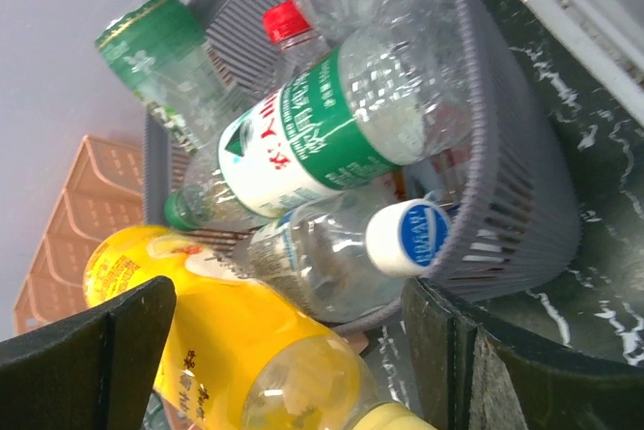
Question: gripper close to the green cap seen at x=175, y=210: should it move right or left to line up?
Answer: Left

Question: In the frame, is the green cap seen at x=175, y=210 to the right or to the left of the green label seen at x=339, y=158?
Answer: Left

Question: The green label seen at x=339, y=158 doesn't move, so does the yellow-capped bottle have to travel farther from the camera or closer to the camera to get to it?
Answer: Farther

